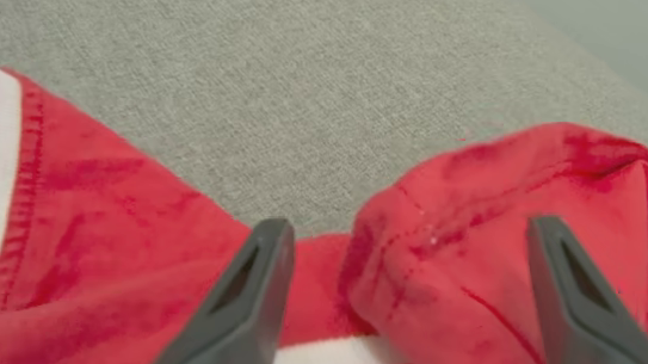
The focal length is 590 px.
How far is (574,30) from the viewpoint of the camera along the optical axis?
622mm

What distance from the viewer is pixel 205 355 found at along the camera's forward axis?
80mm

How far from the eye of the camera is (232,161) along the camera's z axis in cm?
20.7

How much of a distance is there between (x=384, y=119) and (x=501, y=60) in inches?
3.55

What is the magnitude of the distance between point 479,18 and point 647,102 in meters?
0.100

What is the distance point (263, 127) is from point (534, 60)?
15.7 cm

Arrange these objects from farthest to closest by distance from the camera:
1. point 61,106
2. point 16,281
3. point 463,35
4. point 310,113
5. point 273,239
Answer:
point 463,35
point 310,113
point 61,106
point 16,281
point 273,239

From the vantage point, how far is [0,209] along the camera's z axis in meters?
0.163

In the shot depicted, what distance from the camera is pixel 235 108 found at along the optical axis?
227 millimetres

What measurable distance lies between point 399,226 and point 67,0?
7.98 inches

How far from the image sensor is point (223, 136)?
21.5 cm

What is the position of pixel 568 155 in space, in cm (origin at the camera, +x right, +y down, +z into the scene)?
(7.4, -0.8, 17.3)

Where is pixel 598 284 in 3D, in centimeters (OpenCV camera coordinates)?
(4.2, 1.6, 8.6)

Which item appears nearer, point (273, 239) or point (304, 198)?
point (273, 239)

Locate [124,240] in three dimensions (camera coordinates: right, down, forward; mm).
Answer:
(-54, 16, 168)

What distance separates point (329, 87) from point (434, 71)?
0.054 m

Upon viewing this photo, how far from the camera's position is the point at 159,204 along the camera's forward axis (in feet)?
0.582

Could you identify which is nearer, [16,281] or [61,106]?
[16,281]

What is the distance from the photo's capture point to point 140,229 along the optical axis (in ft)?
0.560

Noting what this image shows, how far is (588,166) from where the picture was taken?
178 millimetres

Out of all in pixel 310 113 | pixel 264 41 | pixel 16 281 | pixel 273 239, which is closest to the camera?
pixel 273 239

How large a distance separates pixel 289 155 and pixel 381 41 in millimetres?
93

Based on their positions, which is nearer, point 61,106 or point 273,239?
point 273,239
